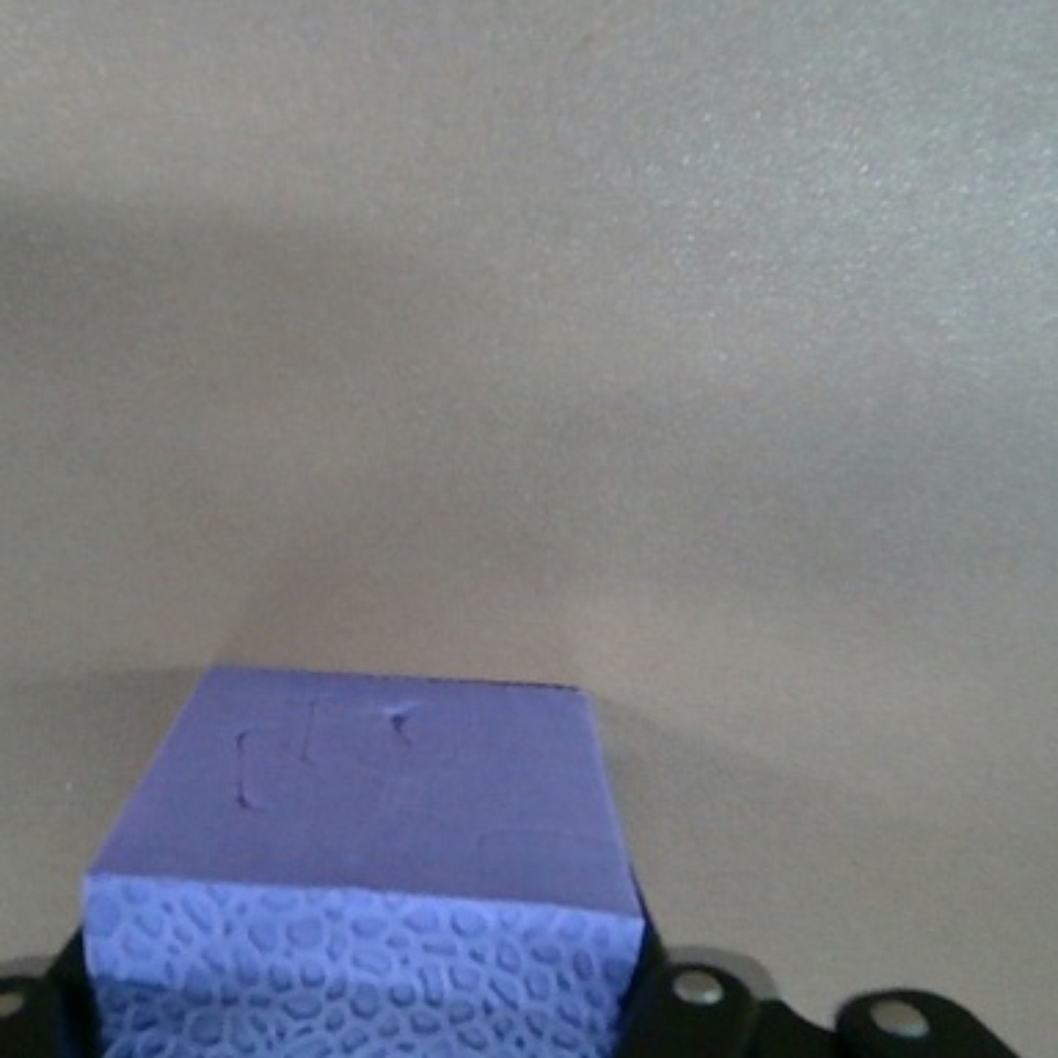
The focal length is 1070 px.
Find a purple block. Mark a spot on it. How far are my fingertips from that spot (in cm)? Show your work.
Where the fingertips would meet: pixel (377, 885), depth ≈ 16.4 cm
Purple block: pixel (365, 918), depth ≈ 11.6 cm
Ahead = object depth − fingertip depth = 11.6 − 16.4 = -4.8 cm
Right of the fingertips ≈ 0.2 cm
Down from the fingertips ≈ -1.4 cm
Total distance = √(ahead² + right² + down²) = √((-4.8)² + 0.2² + (-1.4)²) = 5.0 cm
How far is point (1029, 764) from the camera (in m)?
0.178
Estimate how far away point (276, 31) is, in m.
0.149
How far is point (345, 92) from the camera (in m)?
0.151
